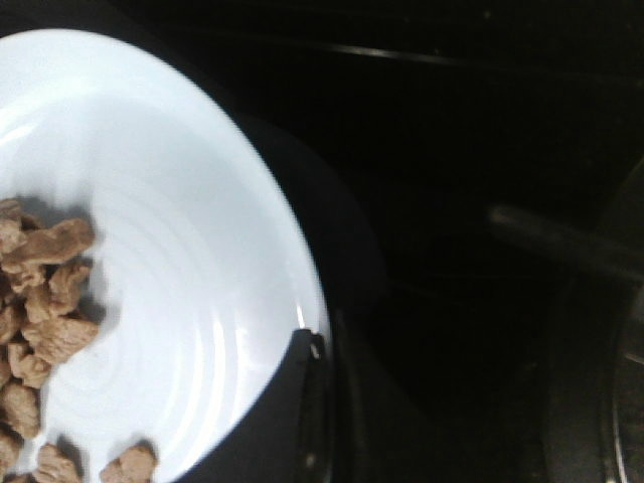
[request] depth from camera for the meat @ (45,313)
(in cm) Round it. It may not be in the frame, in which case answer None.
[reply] 16
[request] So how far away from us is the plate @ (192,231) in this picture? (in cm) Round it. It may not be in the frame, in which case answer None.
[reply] 15
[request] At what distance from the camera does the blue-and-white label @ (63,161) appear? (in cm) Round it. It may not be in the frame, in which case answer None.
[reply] None
